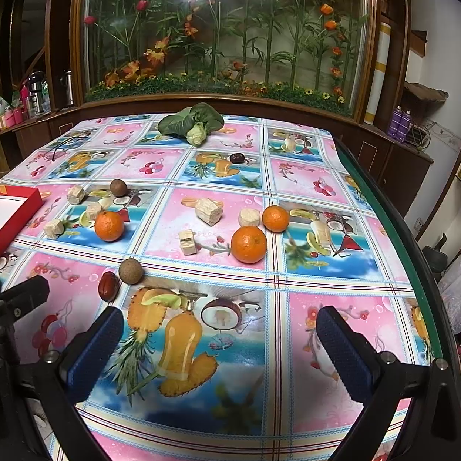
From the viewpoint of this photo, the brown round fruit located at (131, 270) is 19 centimeters away.
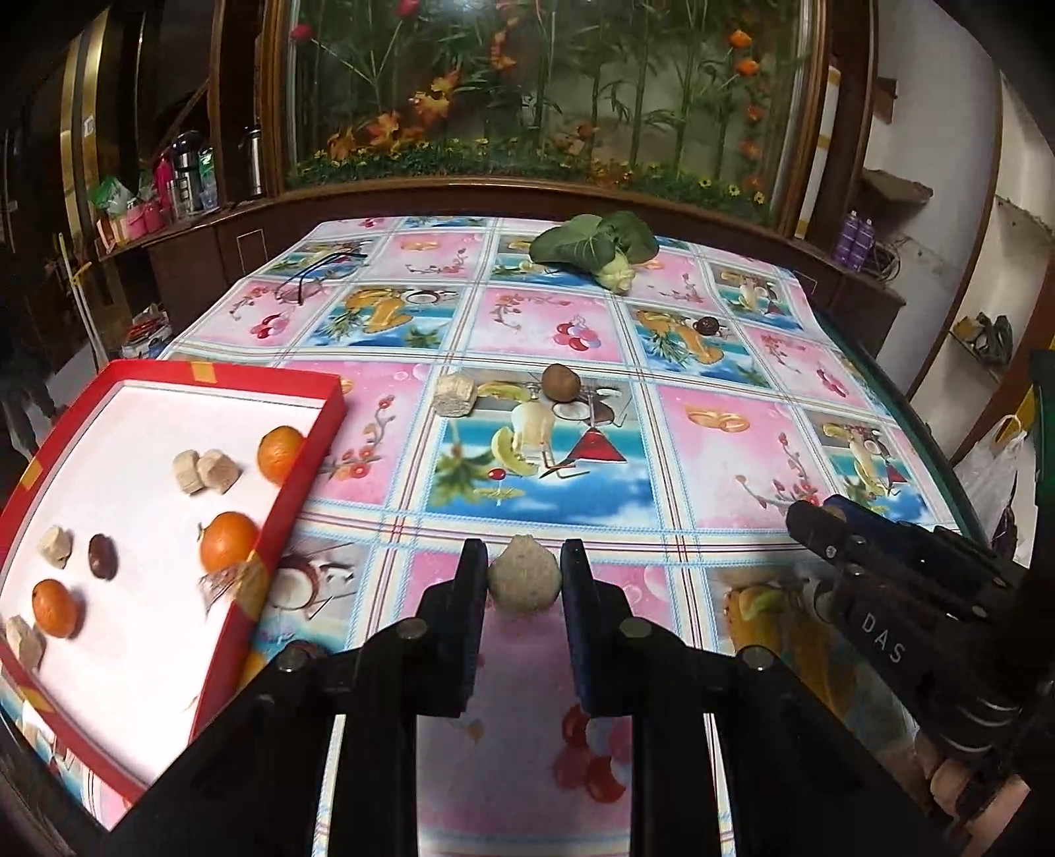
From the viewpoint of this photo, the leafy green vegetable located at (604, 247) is 39 centimeters away.
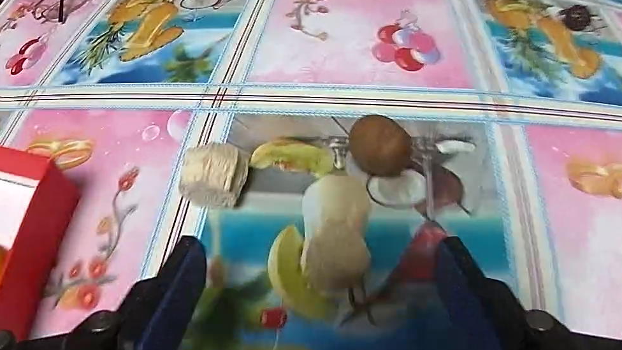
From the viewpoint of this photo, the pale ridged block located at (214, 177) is 14 centimeters away.
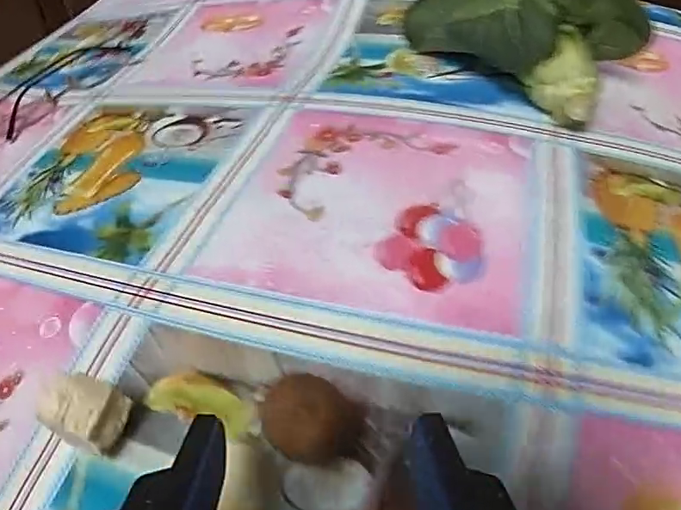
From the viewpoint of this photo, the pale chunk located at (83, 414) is 14 centimeters away.
